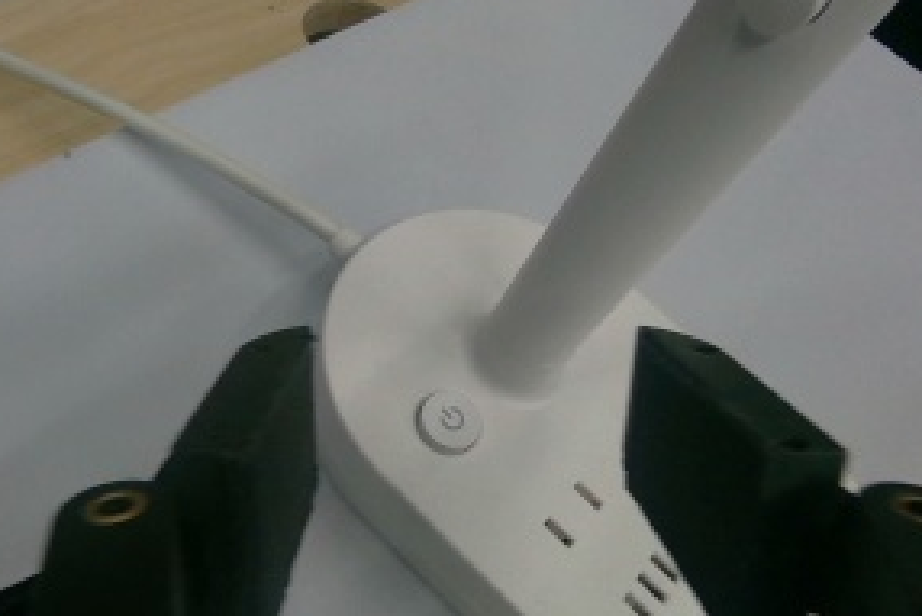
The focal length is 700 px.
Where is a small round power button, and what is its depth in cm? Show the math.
Position in the image: (449, 417)
Edges: (417, 422), (481, 422)
Span in the image = 481 - 417 = 64 px
Real span ≈ 1.6 cm
Distance from the camera = focal length · real span / span in the image = 700 · 1.6 / 64 = 17.5 cm
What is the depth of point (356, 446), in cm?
16.3
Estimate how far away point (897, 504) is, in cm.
6.6
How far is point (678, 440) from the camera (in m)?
0.089
